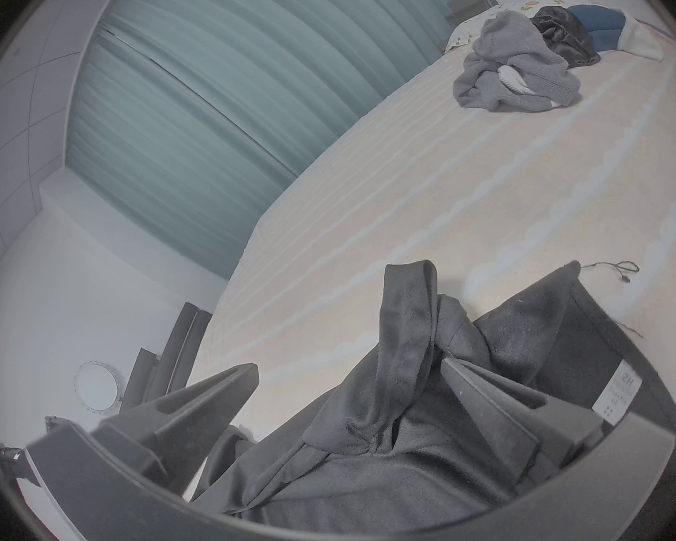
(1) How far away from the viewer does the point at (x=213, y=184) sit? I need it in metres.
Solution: 1.412
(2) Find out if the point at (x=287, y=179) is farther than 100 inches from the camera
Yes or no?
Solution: No
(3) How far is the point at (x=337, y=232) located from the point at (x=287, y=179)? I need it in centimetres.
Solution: 130.1
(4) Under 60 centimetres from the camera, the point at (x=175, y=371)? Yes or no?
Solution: No
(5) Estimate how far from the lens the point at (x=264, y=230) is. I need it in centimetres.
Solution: 90.2
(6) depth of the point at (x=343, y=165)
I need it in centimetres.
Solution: 54.7
